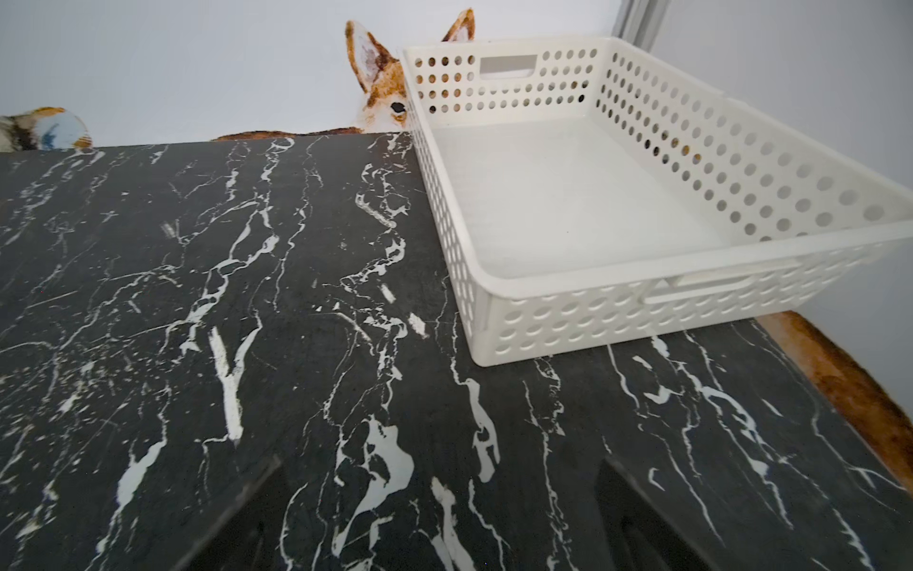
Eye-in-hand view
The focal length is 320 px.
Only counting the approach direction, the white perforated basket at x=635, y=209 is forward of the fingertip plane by 22.9 cm.
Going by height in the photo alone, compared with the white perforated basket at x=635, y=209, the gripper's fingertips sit lower.
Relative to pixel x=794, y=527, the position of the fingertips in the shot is higher.
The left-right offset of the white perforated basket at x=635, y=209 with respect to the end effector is 17.3 cm to the right.
